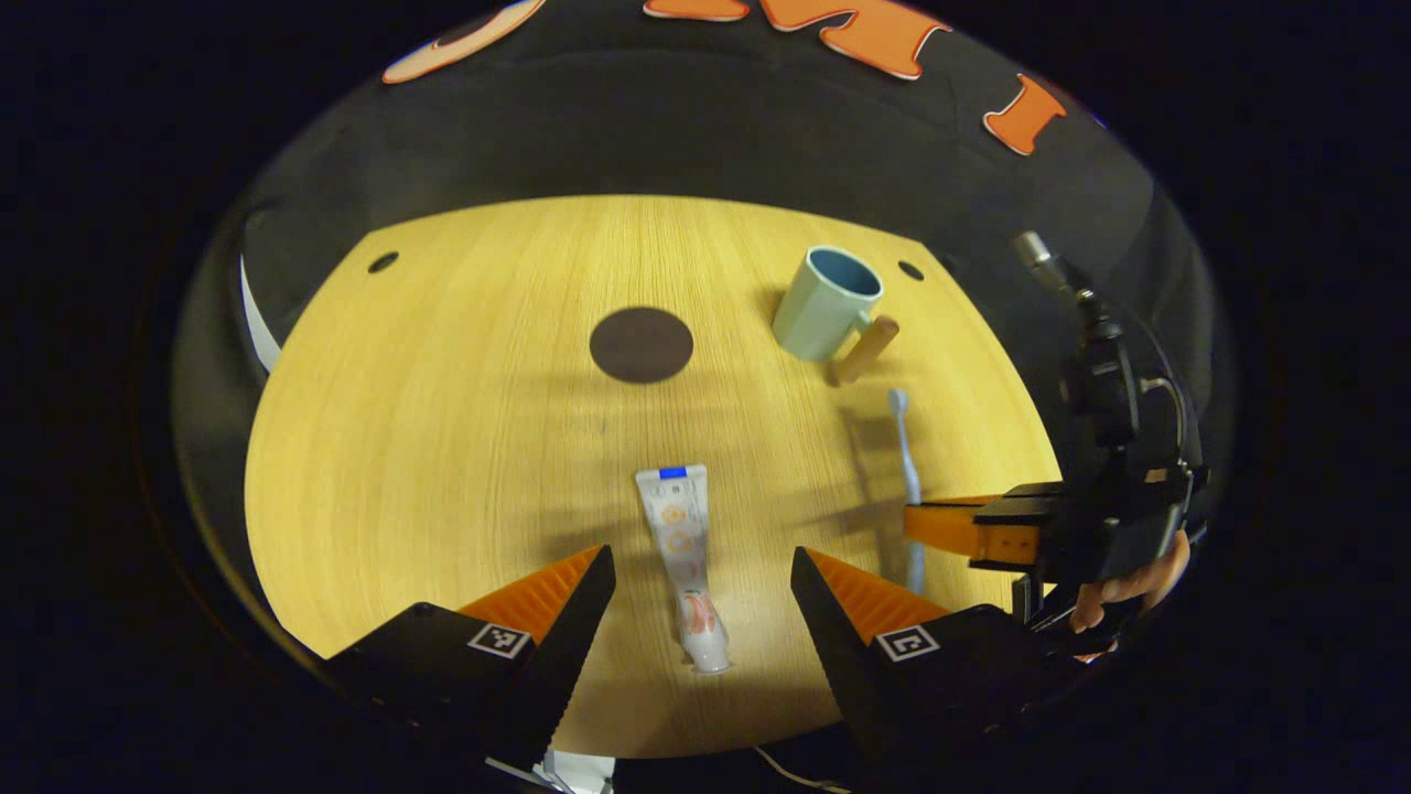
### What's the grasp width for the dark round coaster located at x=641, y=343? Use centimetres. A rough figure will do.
10 cm

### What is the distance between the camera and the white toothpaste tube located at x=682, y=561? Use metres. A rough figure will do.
0.21 m

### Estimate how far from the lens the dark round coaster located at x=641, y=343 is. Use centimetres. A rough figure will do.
31 cm

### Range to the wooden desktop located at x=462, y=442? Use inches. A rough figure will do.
9 in

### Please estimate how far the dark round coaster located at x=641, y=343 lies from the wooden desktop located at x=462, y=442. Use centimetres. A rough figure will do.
18 cm

